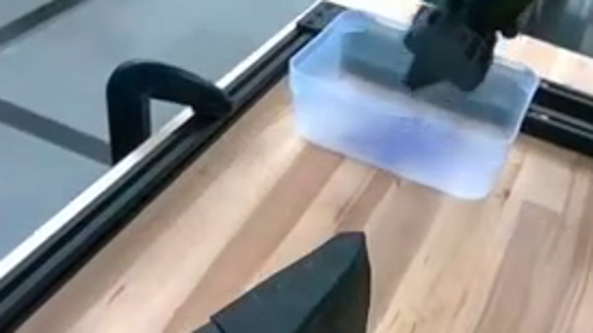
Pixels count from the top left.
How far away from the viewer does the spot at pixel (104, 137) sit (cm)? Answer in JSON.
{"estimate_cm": 193.7}
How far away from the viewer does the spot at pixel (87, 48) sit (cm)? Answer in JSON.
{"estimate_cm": 225.2}
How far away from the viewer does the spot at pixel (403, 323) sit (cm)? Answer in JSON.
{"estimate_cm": 45.4}
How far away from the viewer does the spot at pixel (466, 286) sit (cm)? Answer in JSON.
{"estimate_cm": 48.0}
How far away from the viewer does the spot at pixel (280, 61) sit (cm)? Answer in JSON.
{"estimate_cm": 66.0}
